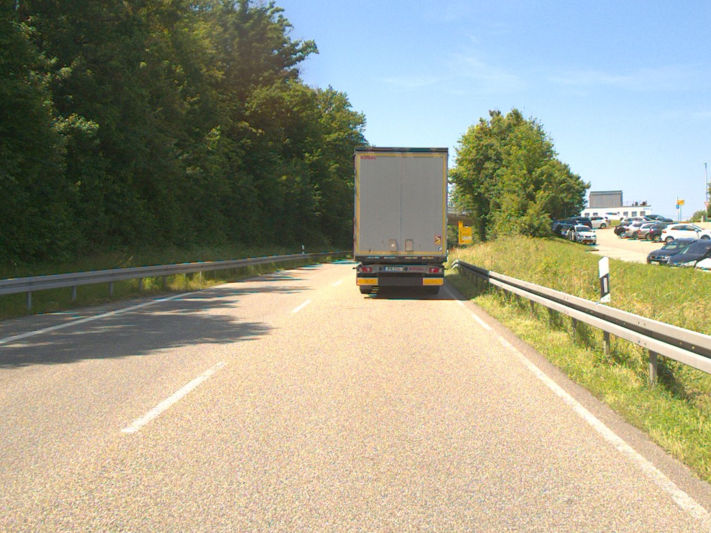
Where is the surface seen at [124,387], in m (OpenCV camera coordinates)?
(-2.44, 1.22, 9.47)

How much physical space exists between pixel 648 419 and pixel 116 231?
114ft

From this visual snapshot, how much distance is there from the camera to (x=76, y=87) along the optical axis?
112ft

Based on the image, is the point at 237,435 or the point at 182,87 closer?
the point at 237,435

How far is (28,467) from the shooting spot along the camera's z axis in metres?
6.12

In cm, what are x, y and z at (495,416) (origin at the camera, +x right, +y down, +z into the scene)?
(125, 128, 775)

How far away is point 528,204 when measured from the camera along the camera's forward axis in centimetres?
6245

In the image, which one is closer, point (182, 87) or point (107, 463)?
point (107, 463)

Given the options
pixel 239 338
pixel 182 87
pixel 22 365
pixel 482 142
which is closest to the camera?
pixel 22 365

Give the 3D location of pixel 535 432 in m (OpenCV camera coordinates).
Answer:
(1.48, 1.30, 7.11)

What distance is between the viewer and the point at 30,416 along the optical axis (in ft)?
25.6

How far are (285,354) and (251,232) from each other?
51020mm

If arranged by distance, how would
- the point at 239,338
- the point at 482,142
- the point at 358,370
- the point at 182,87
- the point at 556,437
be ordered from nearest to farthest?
the point at 556,437 → the point at 358,370 → the point at 239,338 → the point at 182,87 → the point at 482,142

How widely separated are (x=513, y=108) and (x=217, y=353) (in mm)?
68599

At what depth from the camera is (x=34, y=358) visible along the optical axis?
39.2ft

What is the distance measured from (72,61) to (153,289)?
10985 mm

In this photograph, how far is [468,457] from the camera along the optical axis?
6345 mm

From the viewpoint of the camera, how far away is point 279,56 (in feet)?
217

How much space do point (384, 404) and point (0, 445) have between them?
3.28 m

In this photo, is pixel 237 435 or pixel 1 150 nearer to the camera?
pixel 237 435

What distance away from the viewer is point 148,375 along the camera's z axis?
10269 mm

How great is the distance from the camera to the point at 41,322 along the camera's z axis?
17.8 meters

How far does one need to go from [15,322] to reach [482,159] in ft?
203
